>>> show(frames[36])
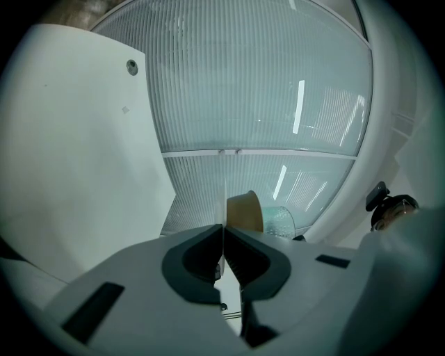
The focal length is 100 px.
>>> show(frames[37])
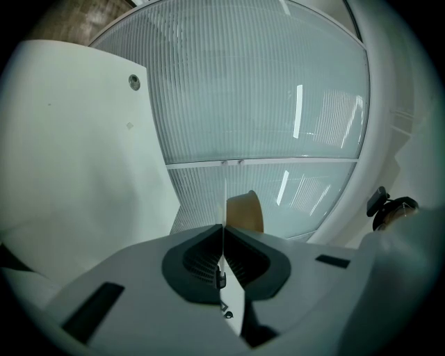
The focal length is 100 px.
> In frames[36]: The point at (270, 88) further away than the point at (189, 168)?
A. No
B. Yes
A. No
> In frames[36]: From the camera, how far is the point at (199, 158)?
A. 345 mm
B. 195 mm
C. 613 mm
C. 613 mm
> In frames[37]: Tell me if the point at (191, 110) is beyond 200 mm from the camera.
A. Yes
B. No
A. Yes
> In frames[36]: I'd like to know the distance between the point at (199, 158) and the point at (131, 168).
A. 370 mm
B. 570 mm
A. 370 mm
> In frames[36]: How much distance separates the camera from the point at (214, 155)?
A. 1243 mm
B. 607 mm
B. 607 mm
